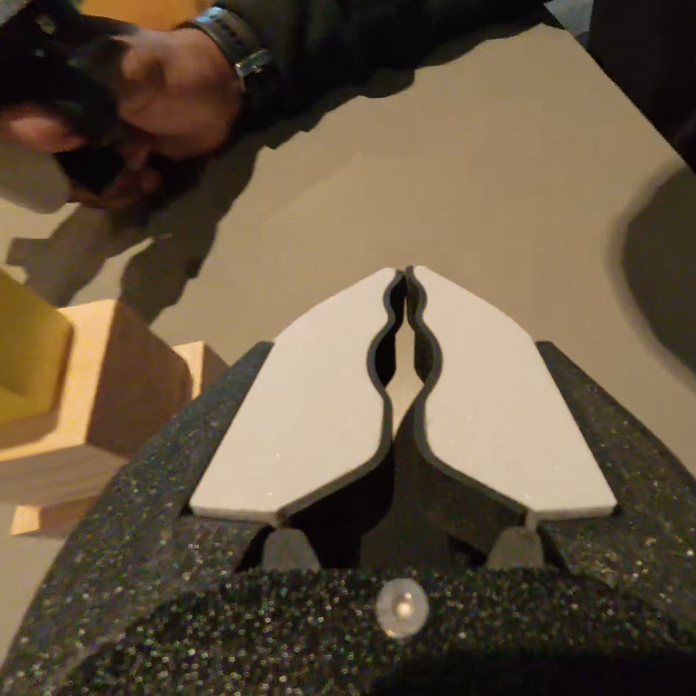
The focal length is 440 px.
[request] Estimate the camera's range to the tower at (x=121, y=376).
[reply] The depth is 4.8 in.
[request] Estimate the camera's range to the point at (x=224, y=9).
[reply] The depth is 9.8 in.
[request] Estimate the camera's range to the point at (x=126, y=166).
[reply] The depth is 9.2 in.
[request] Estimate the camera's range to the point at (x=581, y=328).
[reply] The depth is 7.3 in.
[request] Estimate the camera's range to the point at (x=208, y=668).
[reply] The depth is 2.0 in.
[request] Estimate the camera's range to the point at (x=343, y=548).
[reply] The depth is 6.5 in.
